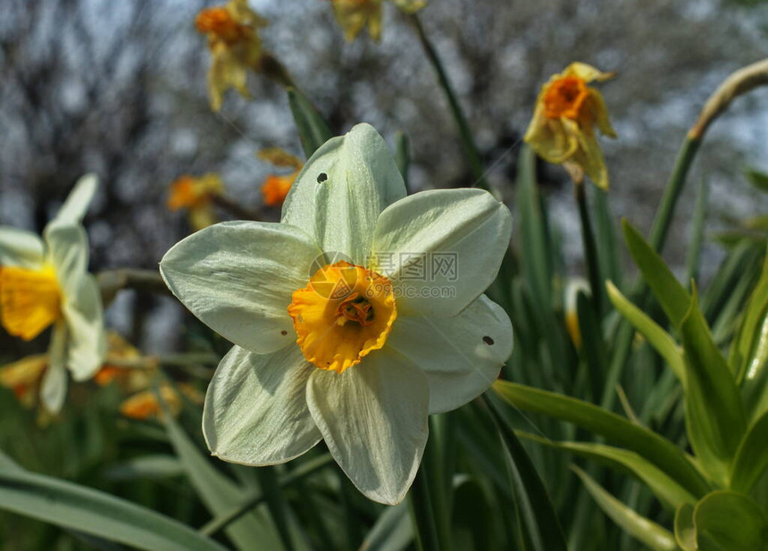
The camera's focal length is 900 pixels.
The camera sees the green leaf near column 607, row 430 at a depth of 0.26 metres.
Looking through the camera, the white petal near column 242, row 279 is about 0.22 metres away.
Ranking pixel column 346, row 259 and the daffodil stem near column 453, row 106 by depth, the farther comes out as the daffodil stem near column 453, row 106.
